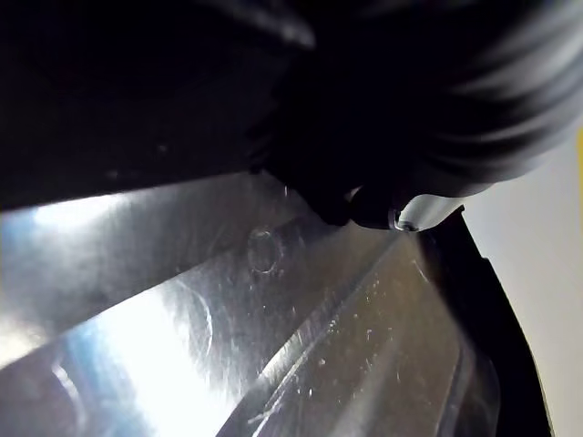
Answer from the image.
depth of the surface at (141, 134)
0.066 m
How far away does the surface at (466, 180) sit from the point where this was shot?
0.071 m
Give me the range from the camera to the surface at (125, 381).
0.060 m
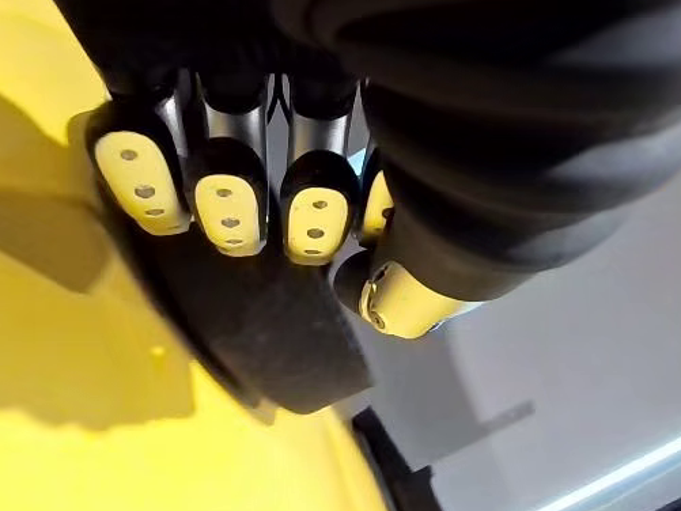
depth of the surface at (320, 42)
0.062 m
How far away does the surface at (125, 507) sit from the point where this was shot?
0.093 m
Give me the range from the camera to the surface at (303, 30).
0.062 m
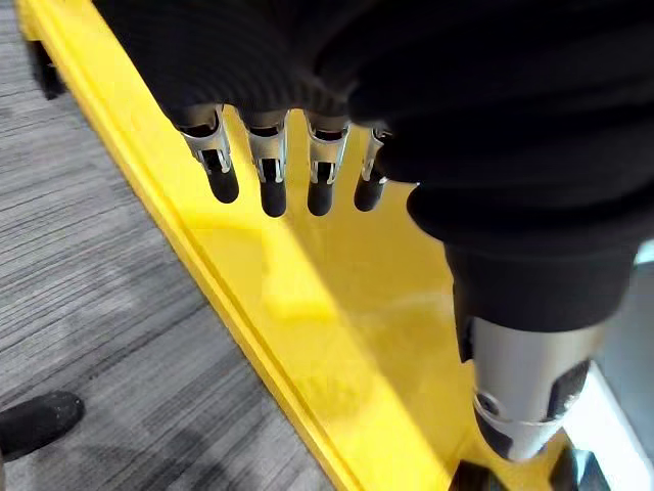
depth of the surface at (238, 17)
0.053 m
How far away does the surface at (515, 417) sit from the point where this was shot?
0.089 m
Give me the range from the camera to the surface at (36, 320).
0.446 m
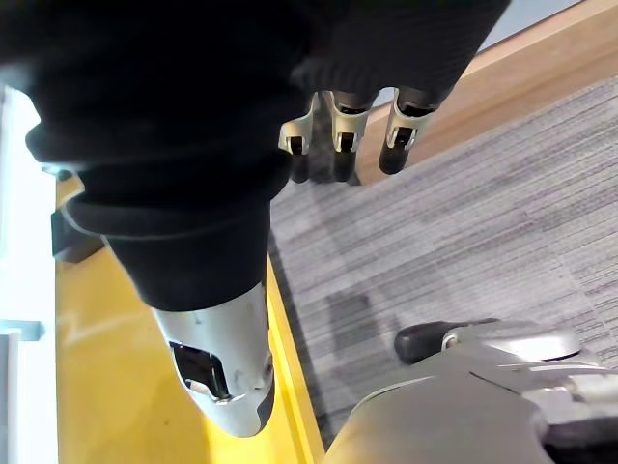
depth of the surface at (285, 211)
0.725 m
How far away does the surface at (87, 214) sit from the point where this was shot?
0.049 m
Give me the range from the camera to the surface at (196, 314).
0.063 m
